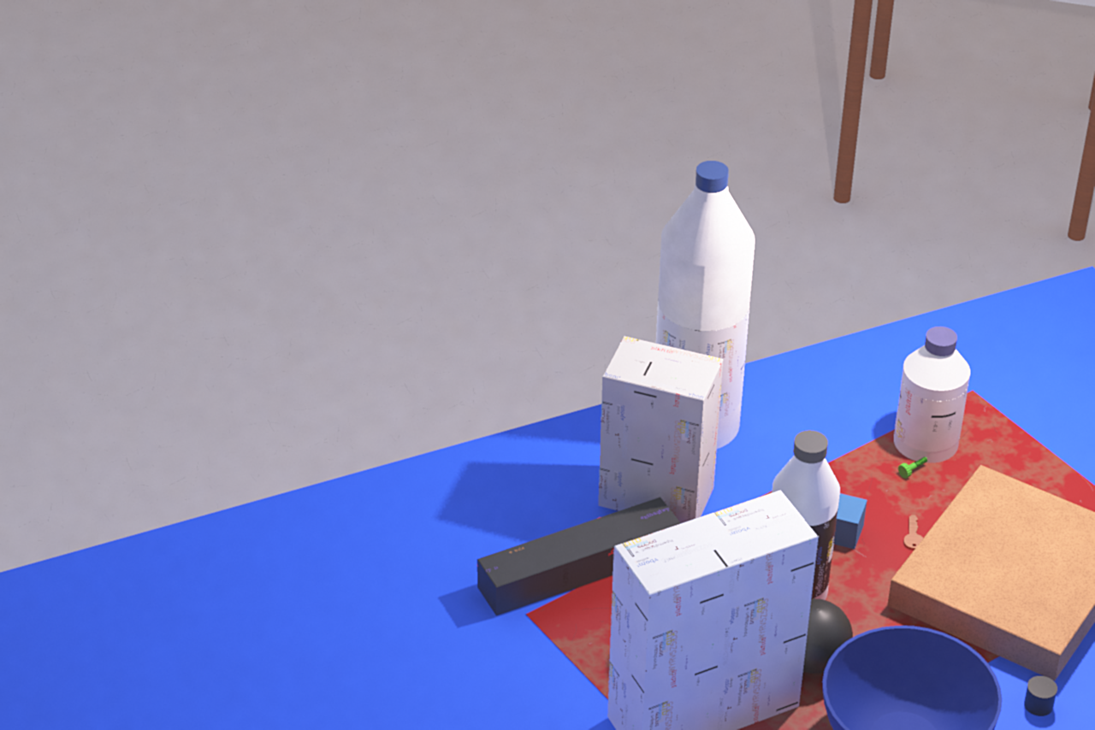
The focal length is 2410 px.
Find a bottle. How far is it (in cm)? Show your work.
Location: (932, 398)
Edges: (899, 389), (965, 399)
Size in pixels = sqrt((965 - 899)^2 + (399 - 389)^2) = 67 px
Physical size: about 6.3 cm
Depth = focal length * physical size / size in pixels = 2410 * 6.3 / 67 = 226.6 cm
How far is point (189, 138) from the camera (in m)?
4.06
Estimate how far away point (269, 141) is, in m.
4.05
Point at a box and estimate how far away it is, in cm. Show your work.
Location: (712, 620)
Edges: (611, 606), (809, 614)
Size in pixels = sqrt((809 - 611)^2 + (614 - 606)^2) = 198 px
Physical size: about 17.3 cm
Depth = focal length * physical size / size in pixels = 2410 * 17.3 / 198 = 210.6 cm
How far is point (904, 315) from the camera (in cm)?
371.0
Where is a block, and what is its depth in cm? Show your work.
Location: (849, 521)
Edges: (846, 546), (853, 497)
Size in pixels = sqrt((853 - 846)^2 + (546 - 497)^2) = 49 px
Physical size: about 4.7 cm
Depth = focal length * physical size / size in pixels = 2410 * 4.7 / 49 = 231.2 cm
